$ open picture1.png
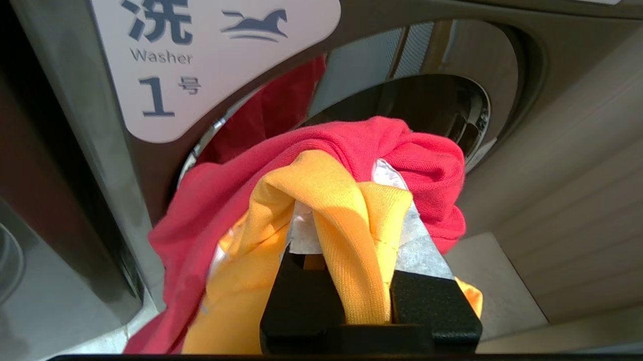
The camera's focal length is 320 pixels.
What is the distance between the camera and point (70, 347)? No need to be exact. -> approx. 730 mm
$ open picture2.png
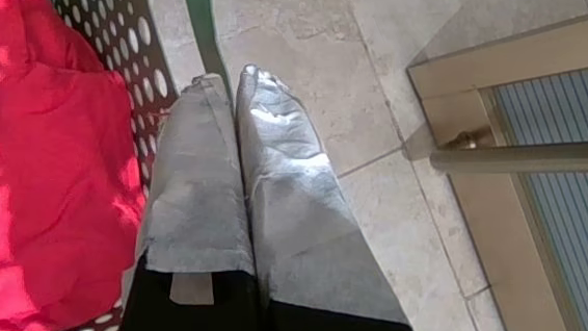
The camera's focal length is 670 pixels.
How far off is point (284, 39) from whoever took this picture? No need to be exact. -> approx. 841 mm
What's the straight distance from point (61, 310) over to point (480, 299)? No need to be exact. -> approx. 583 mm
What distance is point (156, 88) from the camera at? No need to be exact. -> approx. 470 mm
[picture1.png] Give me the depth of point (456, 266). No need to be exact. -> approx. 1199 mm
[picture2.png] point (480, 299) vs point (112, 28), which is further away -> point (480, 299)
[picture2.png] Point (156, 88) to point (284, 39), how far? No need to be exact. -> approx. 394 mm
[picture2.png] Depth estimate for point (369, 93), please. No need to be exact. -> approx. 885 mm
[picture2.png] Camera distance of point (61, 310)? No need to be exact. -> approx. 523 mm
